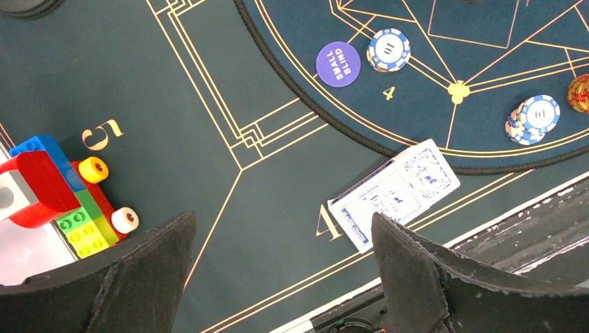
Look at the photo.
> So which is further, the colourful toy block car at <62, 190> or the spot at <167, 209>? Tell me briefly.
The more distant is the spot at <167, 209>.
> I need to know which of the spot at <153, 291> and the spot at <312, 163> is farther from the camera. Tell me briefly.
The spot at <312, 163> lies farther out.
> So how far away from us is the spot at <171, 90> in this picture in inches? Tell me briefly.
The camera is 12.8 inches from the spot at <171, 90>.
> Does the spot at <341, 17> lie farther from the camera than the spot at <125, 257>?
yes
> How far from the camera would you say the spot at <150, 300> is in inches? Tell me briefly.
It's about 3.9 inches away.
> Based on this photo, what's the distance between the colourful toy block car at <62, 190> and the spot at <153, 291> in inches? Tell me briefly.
Close to 9.8 inches.
